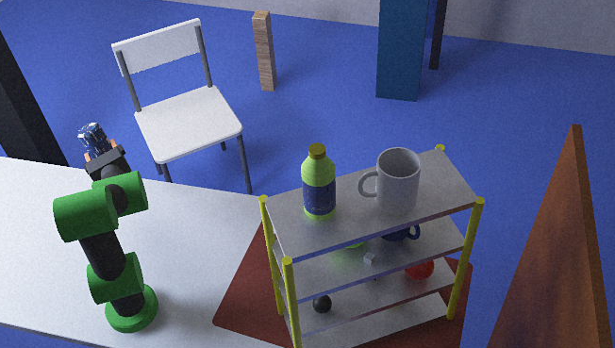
Depth reading at the ball at (322, 304) in m? Just the number.
1.23
Depth ordering question: the bottle at (318, 183) in front of point (509, 215) relative to the camera?
yes
Is the jar at (94, 140) in front of the mug at (393, 189), as seen from the camera?
no
how far apart the bottle at (318, 183) and the ball at (322, 304)
Measure in m. Just the number.
0.35
